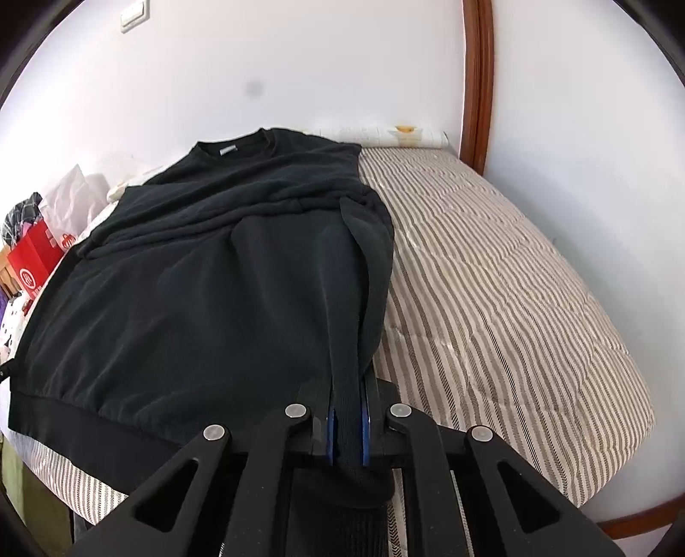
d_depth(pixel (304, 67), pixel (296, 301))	9.0 inches
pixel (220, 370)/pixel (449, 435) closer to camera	pixel (449, 435)
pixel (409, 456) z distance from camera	2.4 inches
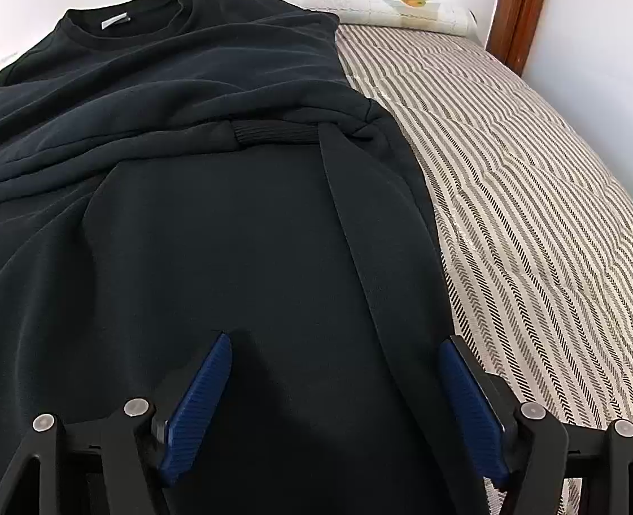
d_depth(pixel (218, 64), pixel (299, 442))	4.5 inches
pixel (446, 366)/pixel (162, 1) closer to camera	pixel (446, 366)
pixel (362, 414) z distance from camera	3.9 inches
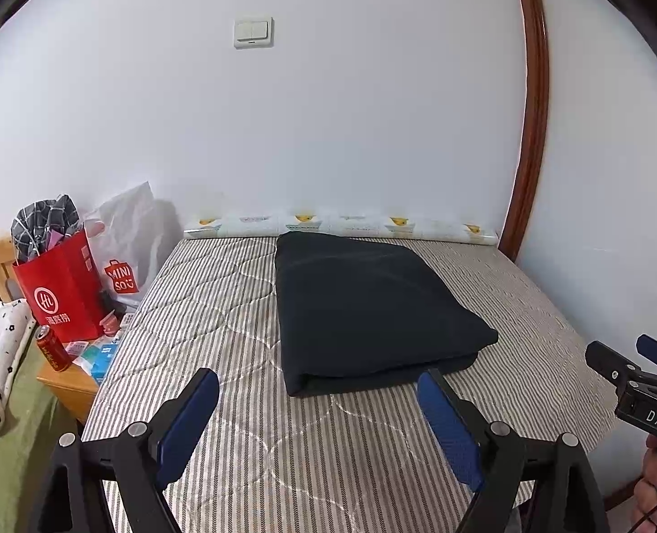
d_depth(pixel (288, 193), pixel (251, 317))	10.0 inches
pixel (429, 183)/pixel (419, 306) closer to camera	pixel (419, 306)
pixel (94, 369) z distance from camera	15.5 inches
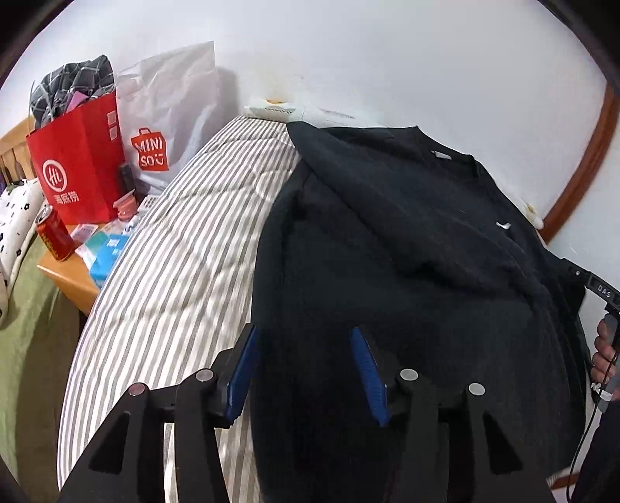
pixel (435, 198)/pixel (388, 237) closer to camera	pixel (388, 237)
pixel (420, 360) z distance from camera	6.0 inches
